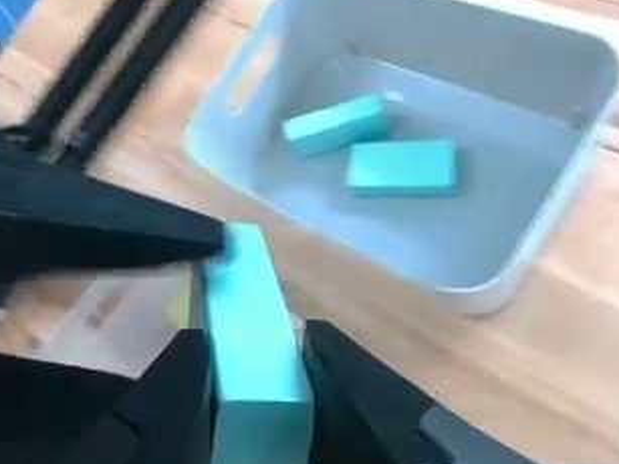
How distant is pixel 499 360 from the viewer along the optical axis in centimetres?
36.8

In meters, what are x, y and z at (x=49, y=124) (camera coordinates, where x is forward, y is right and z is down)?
(0.516, -0.215, -0.090)

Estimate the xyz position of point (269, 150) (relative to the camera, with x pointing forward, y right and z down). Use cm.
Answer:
(44.9, -2.9, -5.5)

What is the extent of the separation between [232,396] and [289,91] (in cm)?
37.7

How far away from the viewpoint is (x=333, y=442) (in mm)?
80

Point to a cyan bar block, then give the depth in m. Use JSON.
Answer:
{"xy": [251, 331], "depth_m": 0.105}

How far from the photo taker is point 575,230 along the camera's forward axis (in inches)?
14.96

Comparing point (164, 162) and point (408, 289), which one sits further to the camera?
point (164, 162)

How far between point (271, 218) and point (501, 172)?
0.464 ft

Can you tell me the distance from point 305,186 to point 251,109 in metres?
0.061

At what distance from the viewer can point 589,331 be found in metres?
0.360

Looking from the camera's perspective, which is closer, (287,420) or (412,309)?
(287,420)

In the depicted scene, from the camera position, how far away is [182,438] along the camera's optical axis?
2.61 inches

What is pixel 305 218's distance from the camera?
0.427 meters

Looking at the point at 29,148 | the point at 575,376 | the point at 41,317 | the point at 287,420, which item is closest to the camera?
the point at 287,420

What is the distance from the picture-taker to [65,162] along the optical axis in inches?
19.44

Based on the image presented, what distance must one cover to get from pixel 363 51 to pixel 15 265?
37.8 cm

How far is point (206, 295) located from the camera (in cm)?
11.5
